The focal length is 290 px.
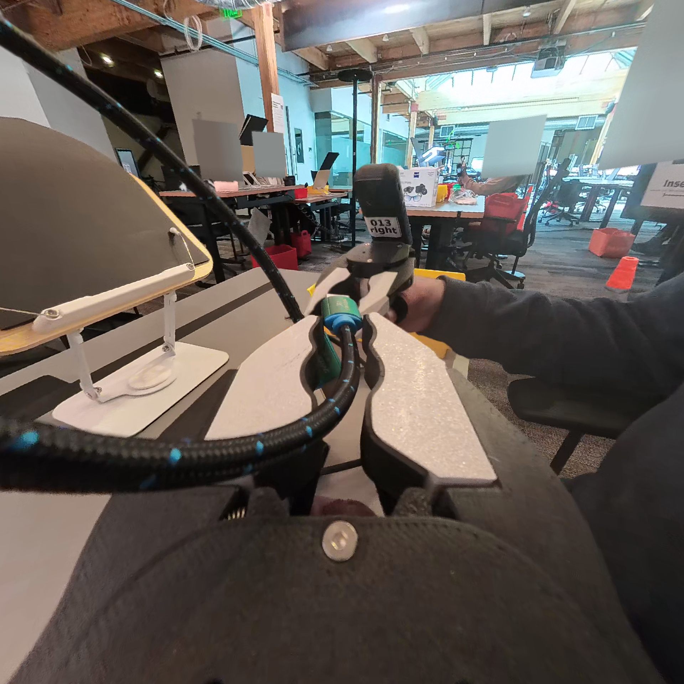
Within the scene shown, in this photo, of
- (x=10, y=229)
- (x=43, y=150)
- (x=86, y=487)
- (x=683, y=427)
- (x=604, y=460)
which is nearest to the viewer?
(x=86, y=487)

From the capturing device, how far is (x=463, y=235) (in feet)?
8.289

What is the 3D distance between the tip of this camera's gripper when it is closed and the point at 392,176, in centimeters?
19.5

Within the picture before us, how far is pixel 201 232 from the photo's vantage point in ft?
9.096

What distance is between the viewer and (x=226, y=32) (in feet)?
16.366

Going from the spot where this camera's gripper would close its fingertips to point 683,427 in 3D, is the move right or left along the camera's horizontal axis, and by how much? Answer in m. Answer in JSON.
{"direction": "right", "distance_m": 0.255}

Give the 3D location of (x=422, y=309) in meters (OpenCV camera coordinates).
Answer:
(0.100, -0.041, 0.357)

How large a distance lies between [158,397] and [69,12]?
24.344 ft

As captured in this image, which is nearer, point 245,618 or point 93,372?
point 245,618

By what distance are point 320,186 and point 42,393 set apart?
3.924 meters

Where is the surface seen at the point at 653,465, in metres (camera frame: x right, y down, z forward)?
(0.228, 0.091, 0.210)

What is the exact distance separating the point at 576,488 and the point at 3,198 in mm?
721

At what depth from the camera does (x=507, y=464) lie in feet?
0.214

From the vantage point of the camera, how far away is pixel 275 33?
4.603 metres

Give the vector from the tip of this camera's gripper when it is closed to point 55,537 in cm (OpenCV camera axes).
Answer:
(-28.3, 20.3, 14.1)

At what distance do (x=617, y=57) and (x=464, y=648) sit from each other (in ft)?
26.836

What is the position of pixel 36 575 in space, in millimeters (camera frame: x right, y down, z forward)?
(-273, 209, 256)

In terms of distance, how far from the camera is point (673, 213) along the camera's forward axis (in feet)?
1.676

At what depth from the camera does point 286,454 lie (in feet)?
0.219

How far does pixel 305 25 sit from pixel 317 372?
17.582 ft

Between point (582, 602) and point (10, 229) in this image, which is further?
point (10, 229)

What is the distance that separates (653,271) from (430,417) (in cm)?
445.2

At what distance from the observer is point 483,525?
54 mm

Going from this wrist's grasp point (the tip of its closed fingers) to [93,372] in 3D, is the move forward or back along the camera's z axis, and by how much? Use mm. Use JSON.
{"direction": "forward", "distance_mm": 378}

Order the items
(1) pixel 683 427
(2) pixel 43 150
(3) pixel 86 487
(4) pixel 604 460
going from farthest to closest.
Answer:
(2) pixel 43 150 > (4) pixel 604 460 > (1) pixel 683 427 > (3) pixel 86 487

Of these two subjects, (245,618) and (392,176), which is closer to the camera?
(245,618)

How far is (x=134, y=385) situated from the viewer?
0.463 meters
